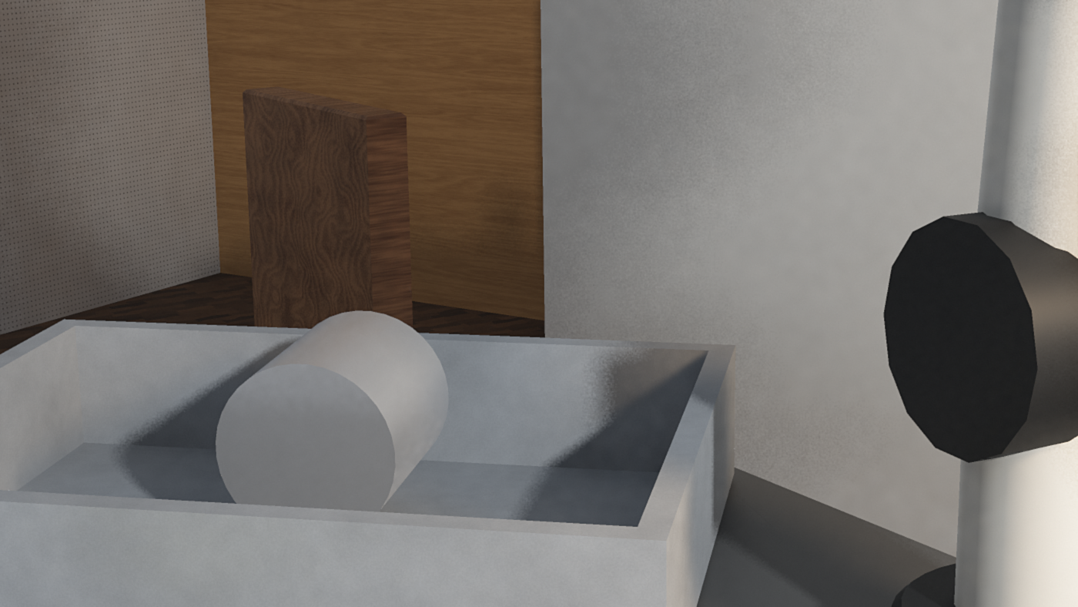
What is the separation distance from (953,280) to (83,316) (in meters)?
4.44

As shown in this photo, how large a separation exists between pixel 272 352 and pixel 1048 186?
0.51m

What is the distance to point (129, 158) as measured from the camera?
5.06 m

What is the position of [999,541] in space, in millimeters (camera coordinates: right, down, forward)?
(182, 94, 717)

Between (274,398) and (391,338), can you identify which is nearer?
(274,398)

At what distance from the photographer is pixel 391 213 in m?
2.00

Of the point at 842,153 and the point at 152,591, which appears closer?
the point at 152,591

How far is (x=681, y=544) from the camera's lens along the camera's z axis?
76.8 centimetres

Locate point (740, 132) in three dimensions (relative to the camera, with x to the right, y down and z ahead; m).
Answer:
(0.125, -0.107, 1.125)

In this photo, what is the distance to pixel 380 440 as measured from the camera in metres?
0.86

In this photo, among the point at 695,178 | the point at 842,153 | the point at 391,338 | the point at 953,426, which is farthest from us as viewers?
the point at 695,178

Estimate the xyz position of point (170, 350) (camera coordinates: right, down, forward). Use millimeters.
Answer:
(-215, 27, 1055)

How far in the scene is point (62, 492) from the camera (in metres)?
0.99

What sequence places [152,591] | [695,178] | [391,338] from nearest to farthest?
[152,591]
[391,338]
[695,178]

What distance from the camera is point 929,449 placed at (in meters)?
1.03

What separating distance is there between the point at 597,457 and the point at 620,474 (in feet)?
0.05

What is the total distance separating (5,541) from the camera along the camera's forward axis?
2.544 feet

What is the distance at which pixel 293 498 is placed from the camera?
2.867 ft

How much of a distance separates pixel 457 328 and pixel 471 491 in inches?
147.87

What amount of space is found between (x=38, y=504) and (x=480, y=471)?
0.31m

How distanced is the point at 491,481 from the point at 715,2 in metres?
0.34

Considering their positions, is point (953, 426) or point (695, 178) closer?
point (953, 426)

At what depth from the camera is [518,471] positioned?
3.346 feet
